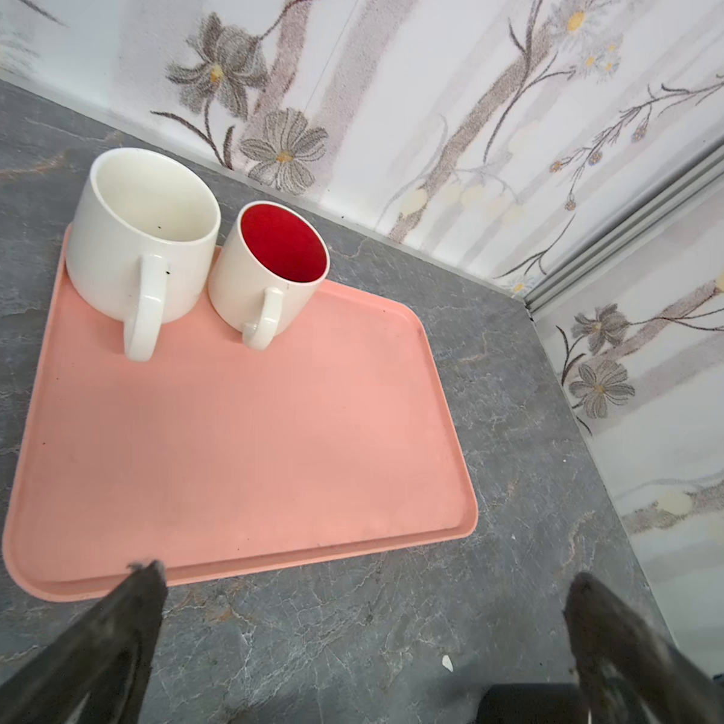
Looking at this shot, is the pink tray at <219, 458> on the left side of the fingertips? Yes or no? -> yes
Hey, can you tell whether the plain white ceramic mug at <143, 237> is left or right of the gripper in this picture? -> left
Picture the camera frozen in place: which way must the white handle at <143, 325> move to reach the horizontal centre of the image? -> right
In the camera image, is the plain white ceramic mug up or down from the pink tray at <219, 458>? -> up
